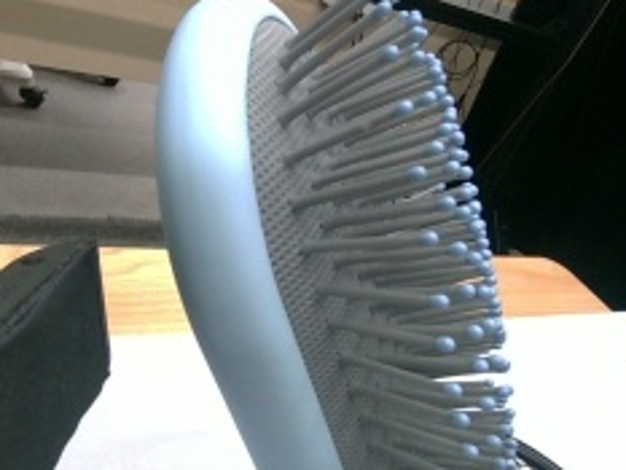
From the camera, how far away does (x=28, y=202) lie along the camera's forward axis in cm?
133.6

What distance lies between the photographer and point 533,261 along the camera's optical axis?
550 millimetres

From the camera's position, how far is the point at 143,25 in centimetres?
121.8

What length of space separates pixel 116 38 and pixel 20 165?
1.462 ft

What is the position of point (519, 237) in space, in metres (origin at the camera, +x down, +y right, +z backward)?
(0.006, 0.522, -1.472)

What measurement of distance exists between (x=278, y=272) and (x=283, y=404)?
18mm

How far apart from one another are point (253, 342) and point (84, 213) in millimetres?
1412

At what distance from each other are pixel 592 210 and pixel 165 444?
138.0 centimetres

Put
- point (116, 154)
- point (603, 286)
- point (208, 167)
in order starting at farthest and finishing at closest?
1. point (116, 154)
2. point (603, 286)
3. point (208, 167)

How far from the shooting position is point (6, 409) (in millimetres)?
66

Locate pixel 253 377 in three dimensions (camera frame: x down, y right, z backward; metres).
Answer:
(0.018, -0.008, -0.074)

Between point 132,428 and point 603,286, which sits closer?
point 132,428

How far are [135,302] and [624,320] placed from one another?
1.261 ft

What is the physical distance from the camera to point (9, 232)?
1238mm

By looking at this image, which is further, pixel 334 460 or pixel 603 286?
pixel 603 286

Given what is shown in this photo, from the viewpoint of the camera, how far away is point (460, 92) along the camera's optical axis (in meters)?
1.607

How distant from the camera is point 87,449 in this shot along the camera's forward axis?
234 mm

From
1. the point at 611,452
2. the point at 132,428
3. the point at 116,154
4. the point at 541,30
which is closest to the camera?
the point at 132,428

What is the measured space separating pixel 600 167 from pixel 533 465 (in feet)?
4.537

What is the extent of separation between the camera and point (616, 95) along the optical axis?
1.297 metres

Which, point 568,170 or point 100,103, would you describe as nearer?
point 568,170

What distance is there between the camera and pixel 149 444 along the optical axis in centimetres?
24.5

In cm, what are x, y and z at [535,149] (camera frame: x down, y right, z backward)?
(-19.6, 50.6, -131.9)
